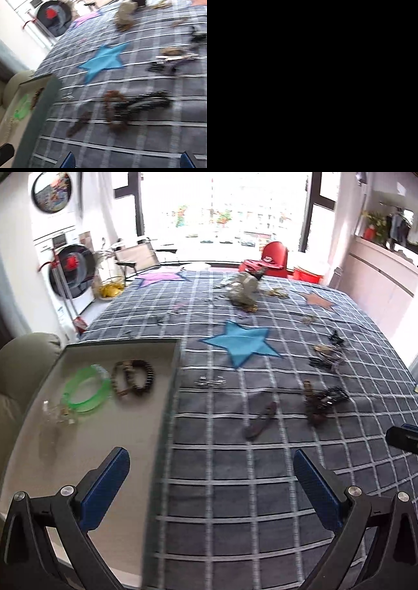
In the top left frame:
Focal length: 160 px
(1) Need depth of the spot at pixel column 173, row 94 from the camera. Report lengths in inches. Return JSON.
Solution: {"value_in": 7.7}
(2) Measure how far the spot at pixel column 86, row 33 and the spot at pixel column 178, row 7 are from each other. Report lengths in inches. Return JSON.
Solution: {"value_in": 11.6}
(3) Checking: how far is the spot at pixel column 131, row 90 from my camera right now, in inches? Return JSON.
Solution: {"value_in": 9.4}
